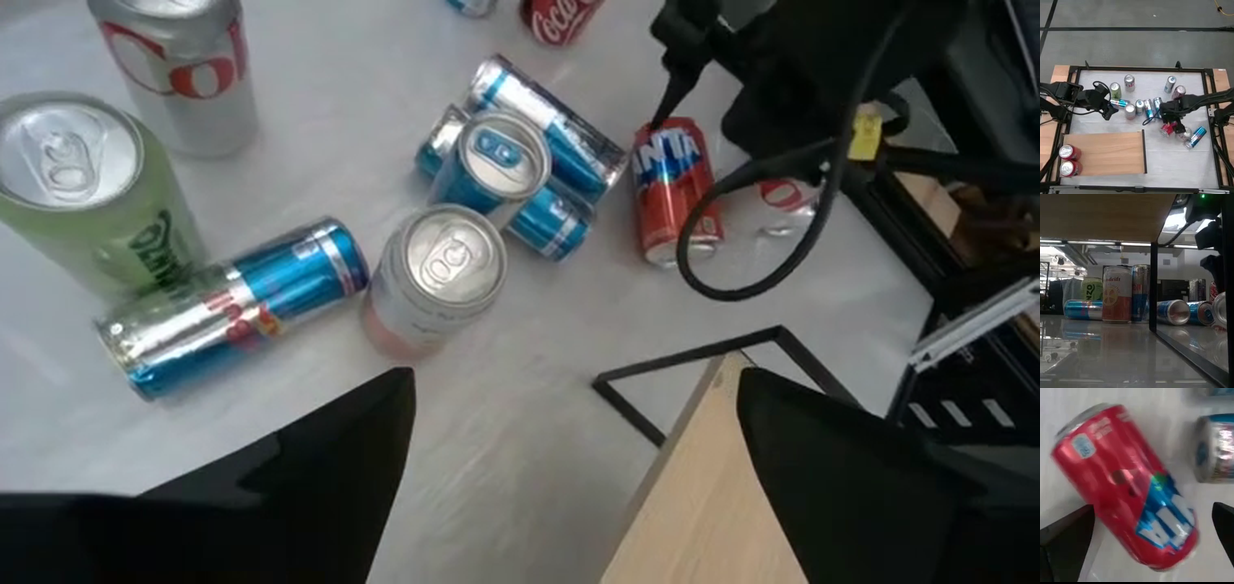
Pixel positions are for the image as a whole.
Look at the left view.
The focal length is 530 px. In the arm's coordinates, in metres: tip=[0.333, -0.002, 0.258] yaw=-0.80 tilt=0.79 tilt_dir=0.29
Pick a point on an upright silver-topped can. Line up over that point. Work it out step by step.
Upright silver-topped can: pixel (439, 277)
Spot straight below the gripper: (367, 449)
Offset right in the picture ≈ 0.008 m
Offset up in the picture ≈ 0.076 m
Picture right, in the arm's axes = (cos(yaw), sin(yaw)) = (cos(-0.80), sin(-0.80)) = (0.697, -0.717)
Picture up, in the arm's axes = (-sin(yaw), cos(yaw)) = (0.717, 0.697)
Move = offset right · picture right + offset up · picture up = 0.008 · (0.697, -0.717) + 0.076 · (0.717, 0.697) = (0.060, 0.047) m
New position = tip + move = (0.333, -0.002) + (0.060, 0.047) = (0.393, 0.045) m
Distance to move = √(0.060² + 0.047²) = 0.076 m
Lined up before the move (within 0.02 m)? 0.076 ≥ 0.02, so no
